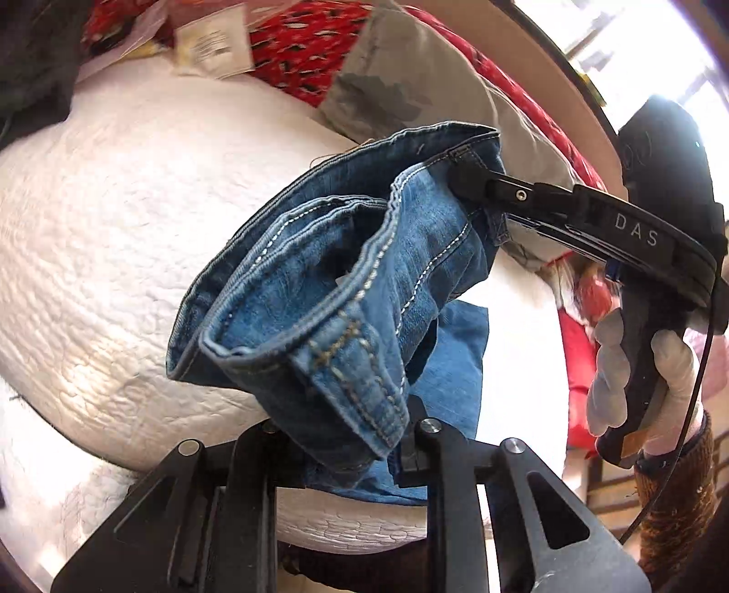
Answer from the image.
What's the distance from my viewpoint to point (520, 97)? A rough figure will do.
37 centimetres
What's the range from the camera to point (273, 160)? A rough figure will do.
31 centimetres
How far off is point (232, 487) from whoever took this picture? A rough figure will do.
5 centimetres
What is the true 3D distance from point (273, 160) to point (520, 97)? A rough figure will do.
49 centimetres
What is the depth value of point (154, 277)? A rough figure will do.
19 centimetres
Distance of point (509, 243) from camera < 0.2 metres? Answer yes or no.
No
